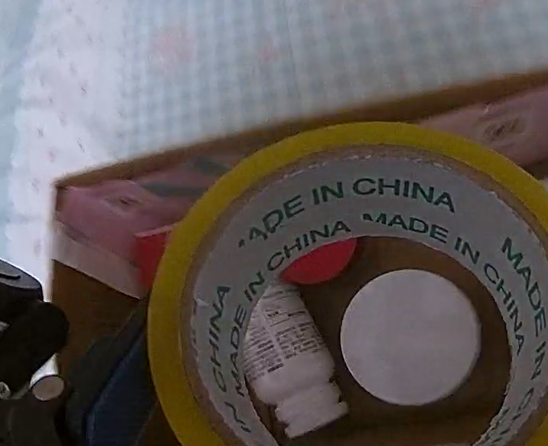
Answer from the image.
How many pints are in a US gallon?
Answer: eight pints
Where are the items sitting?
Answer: They are in a cardboard box on a pale blue checked cloth or sheet.
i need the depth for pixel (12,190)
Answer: ~438 millimeters
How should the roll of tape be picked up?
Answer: Grip its rim, with one finger inside the hole.
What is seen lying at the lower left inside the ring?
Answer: a white bottle with a printed label
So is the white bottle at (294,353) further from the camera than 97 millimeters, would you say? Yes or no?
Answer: Yes
